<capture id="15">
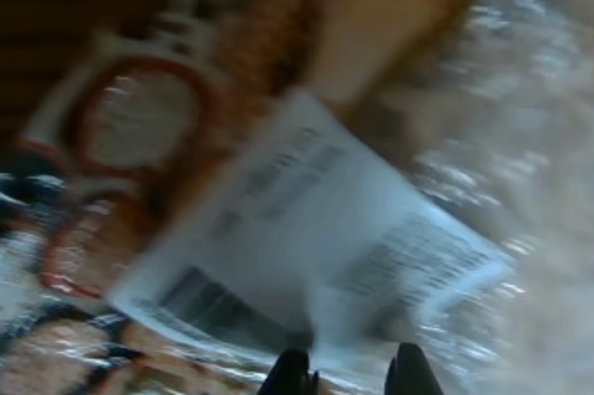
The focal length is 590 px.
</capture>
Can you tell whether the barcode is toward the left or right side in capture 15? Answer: left
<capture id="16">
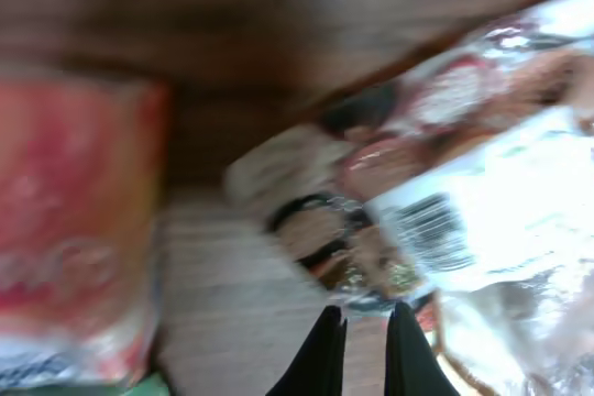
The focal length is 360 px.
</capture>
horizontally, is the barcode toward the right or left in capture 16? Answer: right
